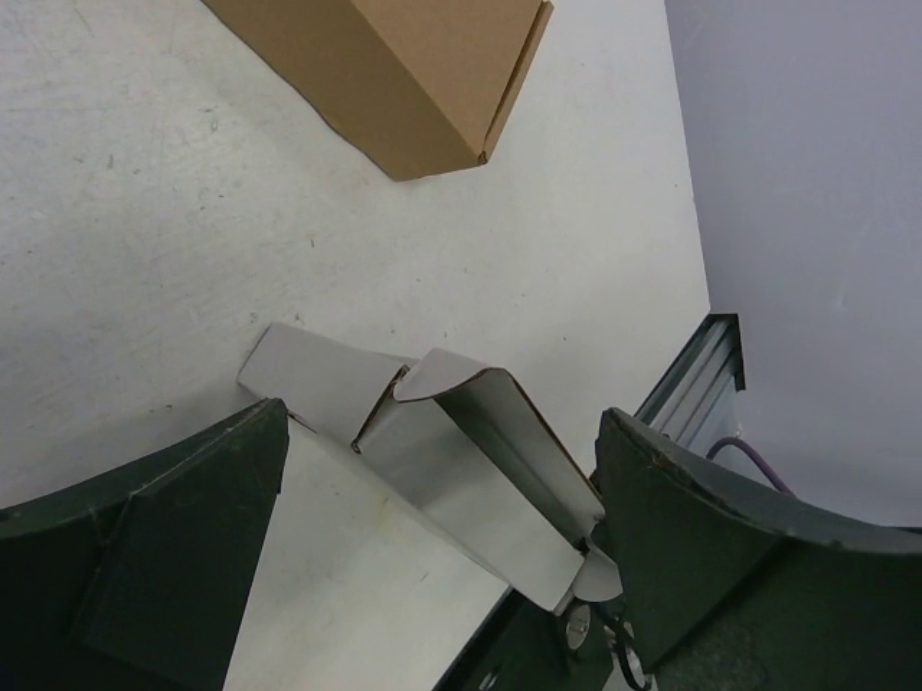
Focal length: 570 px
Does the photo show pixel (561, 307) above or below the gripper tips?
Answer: Above.
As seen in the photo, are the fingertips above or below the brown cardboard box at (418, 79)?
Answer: Below.
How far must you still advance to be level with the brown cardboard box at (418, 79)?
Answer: 10.9 centimeters.
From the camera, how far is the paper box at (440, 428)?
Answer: 15.9 centimeters.
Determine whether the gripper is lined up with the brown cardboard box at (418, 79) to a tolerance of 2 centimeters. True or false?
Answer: False.
